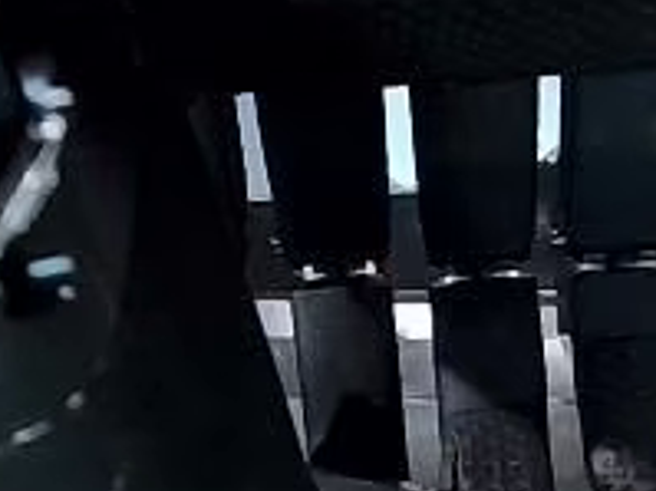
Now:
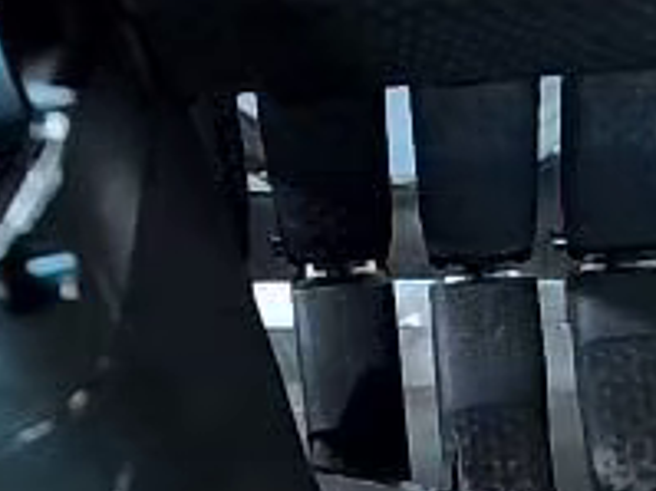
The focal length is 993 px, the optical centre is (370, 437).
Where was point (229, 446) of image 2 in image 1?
on the gripper
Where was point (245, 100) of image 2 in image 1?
on the gripper
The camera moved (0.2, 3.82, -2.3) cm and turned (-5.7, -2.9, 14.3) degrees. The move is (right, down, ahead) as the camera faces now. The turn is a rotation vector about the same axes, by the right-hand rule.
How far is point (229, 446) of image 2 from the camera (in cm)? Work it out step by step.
In image 1: it moves with the camera, so can't triangulate
Estimated depth ≈ 6.8 cm
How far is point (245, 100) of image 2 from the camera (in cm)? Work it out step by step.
In image 1: it moves with the camera, so can't triangulate
Estimated depth ≈ 11.6 cm
